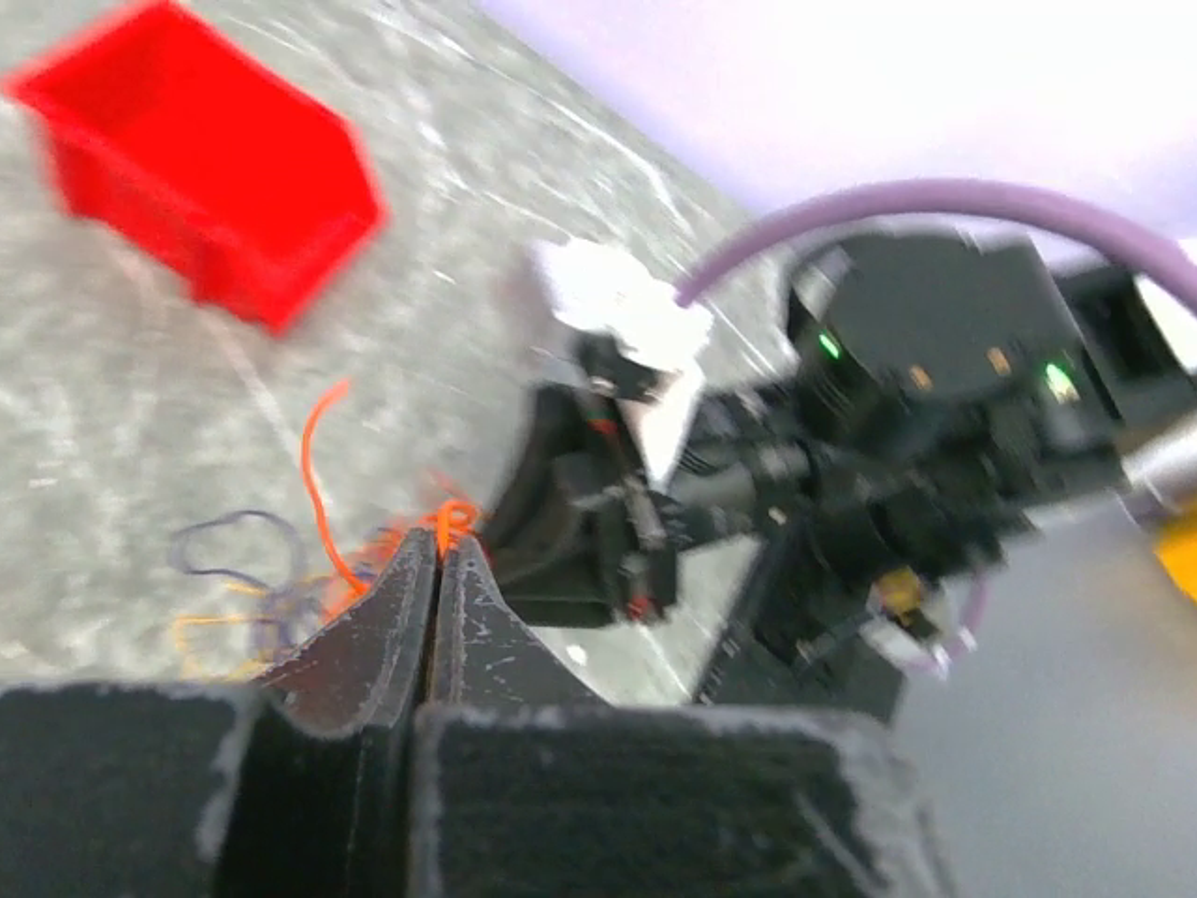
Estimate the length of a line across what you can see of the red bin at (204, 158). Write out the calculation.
True size: about 12.9 cm
Opposite edges: (130, 241), (256, 62)
Size in pixels = sqrt((256 - 130)^2 + (241 - 62)^2) = 219 px
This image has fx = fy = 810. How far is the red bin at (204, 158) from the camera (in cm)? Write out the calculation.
Distance = focal length * true size / size in pixels = 810 * 12.9 / 219 = 47.7 cm
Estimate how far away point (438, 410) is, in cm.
50.9
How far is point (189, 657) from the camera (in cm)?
40.2
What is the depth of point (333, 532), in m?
0.45
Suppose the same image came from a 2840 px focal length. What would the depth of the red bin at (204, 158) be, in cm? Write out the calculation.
Distance = focal length * true size / size in pixels = 2840 * 12.9 / 219 = 167.3 cm
